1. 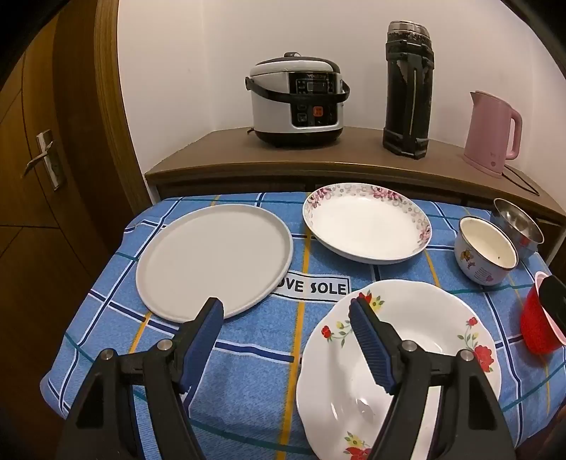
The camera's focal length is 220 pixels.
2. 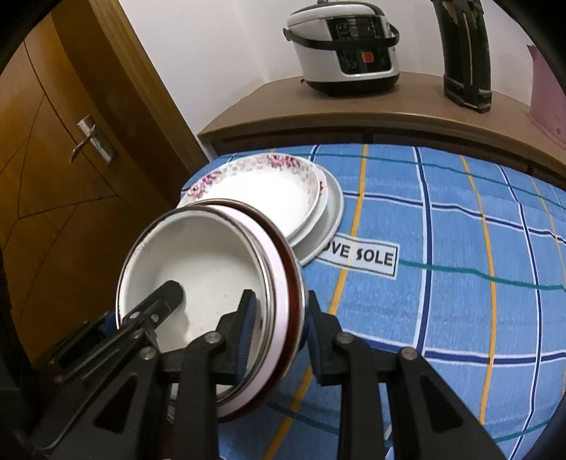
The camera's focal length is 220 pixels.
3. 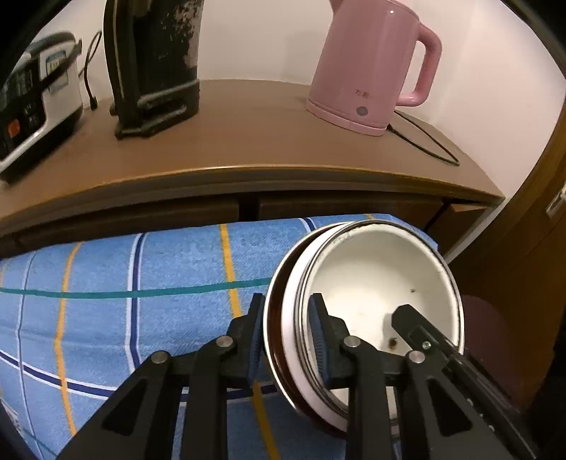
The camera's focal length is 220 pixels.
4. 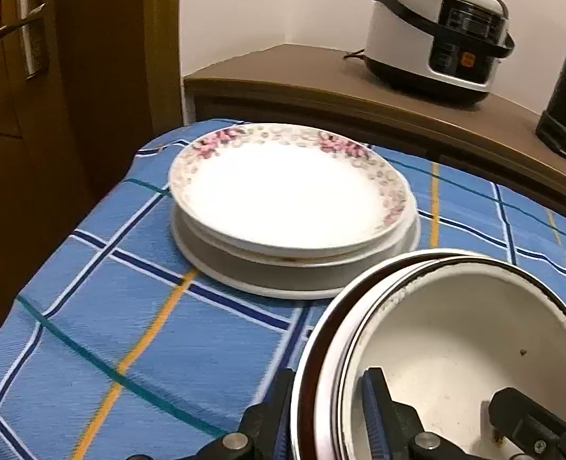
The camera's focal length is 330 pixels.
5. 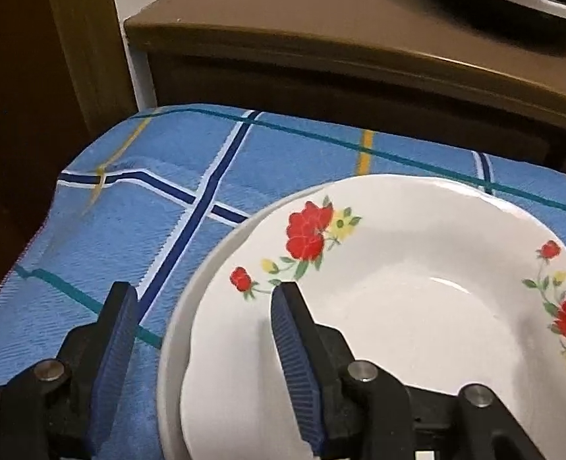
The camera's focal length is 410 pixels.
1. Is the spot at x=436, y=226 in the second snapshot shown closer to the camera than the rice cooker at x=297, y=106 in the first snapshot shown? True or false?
true
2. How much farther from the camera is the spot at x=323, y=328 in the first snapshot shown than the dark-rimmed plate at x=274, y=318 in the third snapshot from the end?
6.6 centimetres
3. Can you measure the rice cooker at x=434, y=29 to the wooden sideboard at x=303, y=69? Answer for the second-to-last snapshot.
around 21.9 centimetres
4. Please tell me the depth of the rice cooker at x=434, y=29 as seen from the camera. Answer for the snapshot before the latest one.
around 34.0 centimetres
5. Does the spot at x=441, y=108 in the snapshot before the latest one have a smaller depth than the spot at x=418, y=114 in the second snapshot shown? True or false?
false
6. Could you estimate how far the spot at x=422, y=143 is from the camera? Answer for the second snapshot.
around 26.8 centimetres
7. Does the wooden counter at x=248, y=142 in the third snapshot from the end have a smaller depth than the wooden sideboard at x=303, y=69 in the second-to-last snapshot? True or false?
true
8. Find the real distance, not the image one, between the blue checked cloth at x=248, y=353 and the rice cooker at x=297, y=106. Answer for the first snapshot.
around 40.6 centimetres
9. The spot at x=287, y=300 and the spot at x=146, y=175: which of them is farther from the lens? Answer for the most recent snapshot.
the spot at x=146, y=175
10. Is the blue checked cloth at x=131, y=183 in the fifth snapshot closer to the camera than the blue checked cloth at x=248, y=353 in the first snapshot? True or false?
false
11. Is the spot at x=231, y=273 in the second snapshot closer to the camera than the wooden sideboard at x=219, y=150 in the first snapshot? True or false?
true
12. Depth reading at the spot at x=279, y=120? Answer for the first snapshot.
around 38.2 centimetres
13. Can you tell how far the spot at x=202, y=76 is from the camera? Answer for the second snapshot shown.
around 39.9 centimetres
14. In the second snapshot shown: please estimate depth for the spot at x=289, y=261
around 9.4 centimetres
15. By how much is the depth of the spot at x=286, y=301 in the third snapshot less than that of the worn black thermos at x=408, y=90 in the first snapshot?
20.9 centimetres
